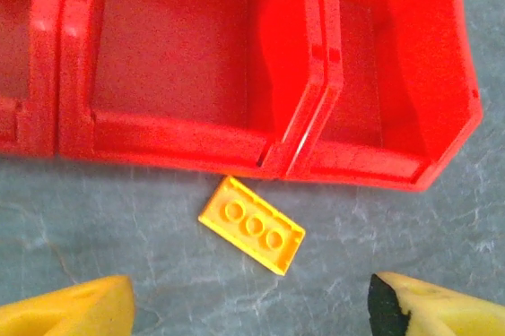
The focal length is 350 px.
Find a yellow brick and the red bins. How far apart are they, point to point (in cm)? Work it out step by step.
Yellow brick: at (253, 225), depth ≈ 22.0 cm
Red bins: at (187, 138), depth ≈ 18.2 cm
Offset in the image plane ≈ 6.2 cm
Depth offset = 22.0 − 18.2 = 3.8 cm
Total distance = √(offset in the image plane² + depth offset²) = √(6.2² + 3.8²) = 7.3 cm
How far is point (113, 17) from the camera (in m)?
0.22
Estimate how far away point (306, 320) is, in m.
0.23
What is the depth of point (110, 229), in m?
0.20
